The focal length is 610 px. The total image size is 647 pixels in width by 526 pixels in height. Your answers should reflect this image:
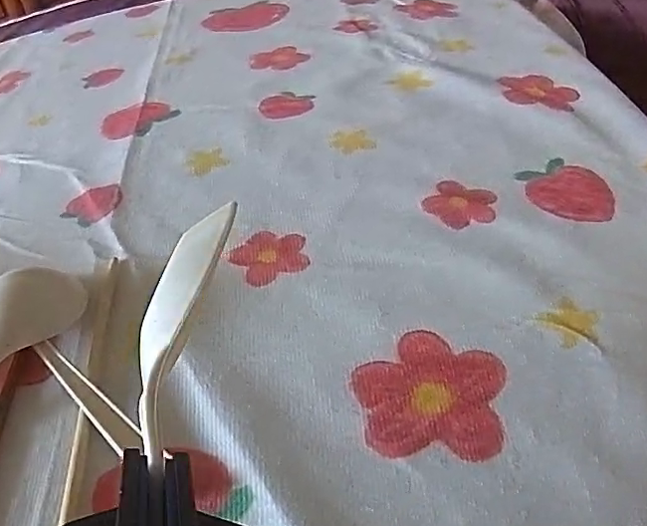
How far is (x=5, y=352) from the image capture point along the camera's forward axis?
21.0cm

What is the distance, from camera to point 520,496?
17.6 cm

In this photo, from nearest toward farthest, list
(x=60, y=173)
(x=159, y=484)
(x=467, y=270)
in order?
(x=159, y=484) < (x=467, y=270) < (x=60, y=173)

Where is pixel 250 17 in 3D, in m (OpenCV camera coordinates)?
(-0.055, -0.220, 0.517)

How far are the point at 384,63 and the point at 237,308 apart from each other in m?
0.244

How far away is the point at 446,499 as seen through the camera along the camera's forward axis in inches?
6.98

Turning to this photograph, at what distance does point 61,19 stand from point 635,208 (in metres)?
1.053

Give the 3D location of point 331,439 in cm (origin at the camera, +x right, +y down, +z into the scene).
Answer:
(0.4, 5.7, 19.6)

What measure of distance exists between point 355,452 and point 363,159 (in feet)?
0.562

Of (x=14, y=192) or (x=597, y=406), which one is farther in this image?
(x=14, y=192)

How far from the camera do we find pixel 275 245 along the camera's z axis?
273 mm

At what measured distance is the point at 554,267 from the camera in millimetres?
251

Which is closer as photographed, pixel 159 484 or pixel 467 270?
pixel 159 484

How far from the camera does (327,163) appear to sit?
0.320 m

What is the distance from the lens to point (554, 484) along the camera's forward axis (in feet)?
0.583

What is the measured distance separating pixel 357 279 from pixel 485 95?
183mm

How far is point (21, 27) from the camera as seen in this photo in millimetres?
1025

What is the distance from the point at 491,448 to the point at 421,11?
0.405 m

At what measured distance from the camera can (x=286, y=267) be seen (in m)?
0.261

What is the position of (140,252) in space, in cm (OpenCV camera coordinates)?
(-8.5, -0.5, 27.7)

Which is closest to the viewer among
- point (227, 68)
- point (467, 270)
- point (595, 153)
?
point (467, 270)

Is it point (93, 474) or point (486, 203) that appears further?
point (486, 203)

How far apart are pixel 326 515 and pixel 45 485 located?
0.097 metres
